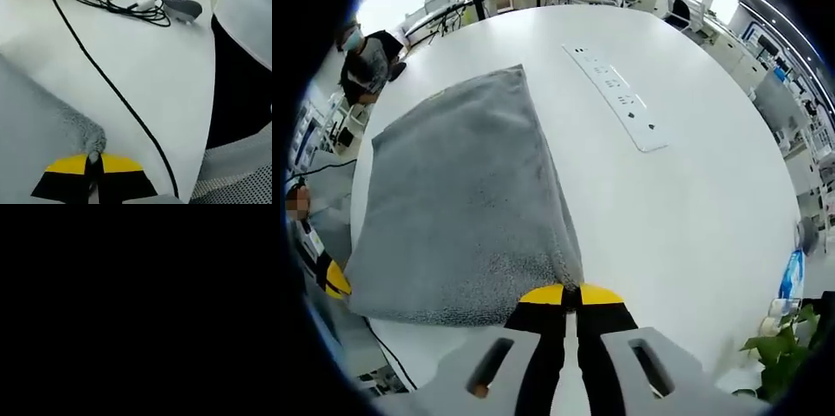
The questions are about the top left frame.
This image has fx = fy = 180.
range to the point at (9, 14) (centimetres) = 33
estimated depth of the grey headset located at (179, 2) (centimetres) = 41
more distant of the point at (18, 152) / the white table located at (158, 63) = white table located at (158, 63)
